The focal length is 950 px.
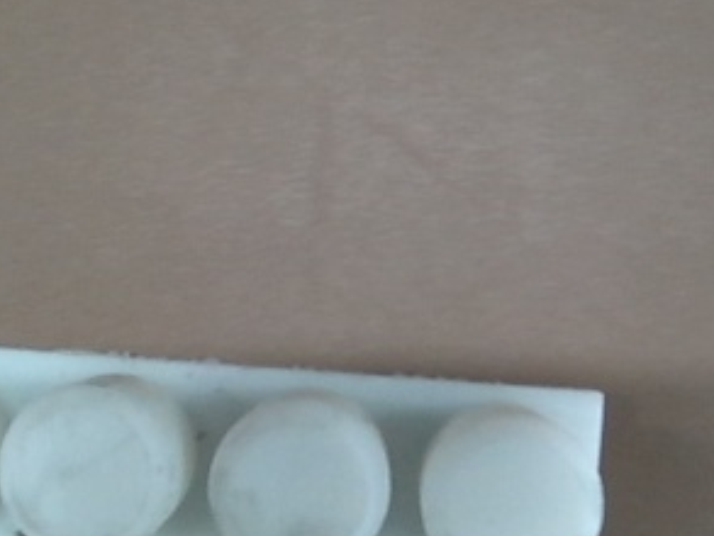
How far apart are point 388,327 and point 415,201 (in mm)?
22

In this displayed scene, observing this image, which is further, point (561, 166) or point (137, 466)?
point (561, 166)

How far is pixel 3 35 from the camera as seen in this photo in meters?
0.167

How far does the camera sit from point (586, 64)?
0.529 ft

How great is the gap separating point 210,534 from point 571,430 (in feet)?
0.194

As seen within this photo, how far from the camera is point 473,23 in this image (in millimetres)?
163

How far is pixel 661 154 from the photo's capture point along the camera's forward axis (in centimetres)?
16.0

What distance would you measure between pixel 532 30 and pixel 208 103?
5.7cm

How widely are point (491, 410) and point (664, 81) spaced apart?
0.066 meters

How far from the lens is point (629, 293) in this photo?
15.9 centimetres

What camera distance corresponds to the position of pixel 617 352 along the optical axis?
15.9 cm

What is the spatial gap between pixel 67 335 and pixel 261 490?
51 millimetres

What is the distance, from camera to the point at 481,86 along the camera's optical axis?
16.2 centimetres

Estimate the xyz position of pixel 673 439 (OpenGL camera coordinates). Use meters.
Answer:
(0.054, -0.029, -0.158)

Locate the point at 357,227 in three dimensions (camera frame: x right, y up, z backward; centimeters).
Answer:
(0.0, 0.7, -16.2)

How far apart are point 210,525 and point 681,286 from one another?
0.087 meters

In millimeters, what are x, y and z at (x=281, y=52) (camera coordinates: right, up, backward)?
(-13, 37, -164)

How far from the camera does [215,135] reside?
0.538 ft

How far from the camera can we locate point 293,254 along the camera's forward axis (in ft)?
0.534

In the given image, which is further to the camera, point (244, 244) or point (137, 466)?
point (244, 244)

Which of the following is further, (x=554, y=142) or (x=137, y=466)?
(x=554, y=142)
